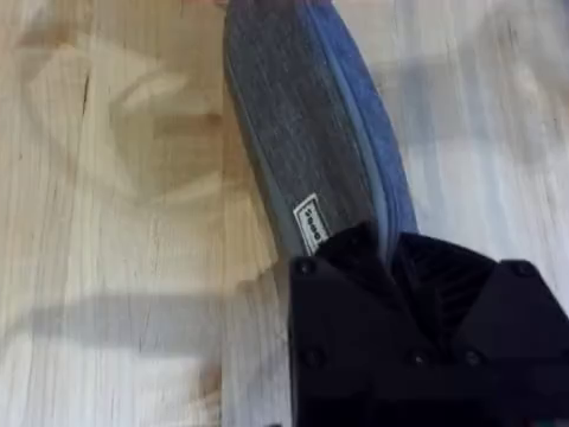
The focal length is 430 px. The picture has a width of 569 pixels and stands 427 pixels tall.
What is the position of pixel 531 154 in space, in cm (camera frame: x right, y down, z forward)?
(20.3, -4.8, 35.7)

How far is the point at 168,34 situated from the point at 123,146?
0.098m

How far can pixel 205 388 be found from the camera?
9.93 inches

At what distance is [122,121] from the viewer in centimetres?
29.5

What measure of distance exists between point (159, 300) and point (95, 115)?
5.27 inches

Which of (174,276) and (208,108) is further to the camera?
(208,108)

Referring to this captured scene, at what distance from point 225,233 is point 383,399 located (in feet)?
0.673

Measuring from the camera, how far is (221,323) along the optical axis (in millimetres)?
265

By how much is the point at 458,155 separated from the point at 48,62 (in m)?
0.309

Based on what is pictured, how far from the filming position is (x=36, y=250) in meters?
0.258

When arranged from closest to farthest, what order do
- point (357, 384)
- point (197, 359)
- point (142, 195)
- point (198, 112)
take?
point (357, 384) → point (197, 359) → point (142, 195) → point (198, 112)

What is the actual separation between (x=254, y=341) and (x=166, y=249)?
0.261 ft

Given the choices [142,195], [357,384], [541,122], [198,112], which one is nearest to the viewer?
[357,384]

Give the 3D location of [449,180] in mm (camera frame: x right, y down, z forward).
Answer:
(126, -25, 332)

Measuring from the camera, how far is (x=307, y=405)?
0.092 metres

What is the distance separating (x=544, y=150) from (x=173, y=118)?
0.983ft

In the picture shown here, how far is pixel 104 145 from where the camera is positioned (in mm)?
287

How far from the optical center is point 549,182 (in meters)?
0.351

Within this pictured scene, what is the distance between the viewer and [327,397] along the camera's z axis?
0.300 feet

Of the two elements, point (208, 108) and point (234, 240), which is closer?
point (234, 240)

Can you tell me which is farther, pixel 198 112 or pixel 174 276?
pixel 198 112

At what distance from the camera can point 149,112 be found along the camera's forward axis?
0.990 feet

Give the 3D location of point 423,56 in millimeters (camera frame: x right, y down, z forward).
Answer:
(118, -133, 368)
